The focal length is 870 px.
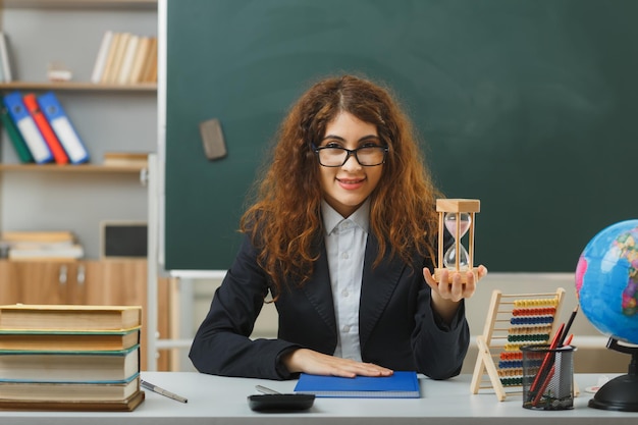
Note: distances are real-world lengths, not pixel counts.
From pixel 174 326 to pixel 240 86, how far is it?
1.18 meters

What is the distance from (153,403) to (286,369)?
37 cm

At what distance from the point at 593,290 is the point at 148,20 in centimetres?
394

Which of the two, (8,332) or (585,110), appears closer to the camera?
(8,332)

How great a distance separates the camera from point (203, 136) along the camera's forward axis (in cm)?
347

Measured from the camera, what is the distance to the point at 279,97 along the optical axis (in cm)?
348

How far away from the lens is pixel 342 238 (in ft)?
7.48

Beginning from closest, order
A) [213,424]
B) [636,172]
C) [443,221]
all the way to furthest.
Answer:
[213,424] → [443,221] → [636,172]

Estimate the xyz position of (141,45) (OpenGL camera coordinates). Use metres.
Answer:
(-0.96, 0.90, -4.71)

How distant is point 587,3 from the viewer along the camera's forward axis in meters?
3.44

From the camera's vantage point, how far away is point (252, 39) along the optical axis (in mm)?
3482

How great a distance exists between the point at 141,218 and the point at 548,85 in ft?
8.32

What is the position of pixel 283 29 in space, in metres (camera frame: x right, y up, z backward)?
(-0.14, 0.73, -3.49)

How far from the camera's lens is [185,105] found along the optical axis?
137 inches

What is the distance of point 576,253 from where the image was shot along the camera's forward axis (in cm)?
346

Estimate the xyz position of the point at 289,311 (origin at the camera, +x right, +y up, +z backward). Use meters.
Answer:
(-0.08, -0.26, -2.25)

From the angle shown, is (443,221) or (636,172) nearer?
(443,221)

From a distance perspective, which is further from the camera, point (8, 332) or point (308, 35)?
point (308, 35)

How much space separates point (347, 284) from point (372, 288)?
75 mm

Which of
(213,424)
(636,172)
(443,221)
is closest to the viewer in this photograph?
(213,424)

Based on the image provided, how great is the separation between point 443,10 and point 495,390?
7.08 ft

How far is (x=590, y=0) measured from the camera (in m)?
3.44

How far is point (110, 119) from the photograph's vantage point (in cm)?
502
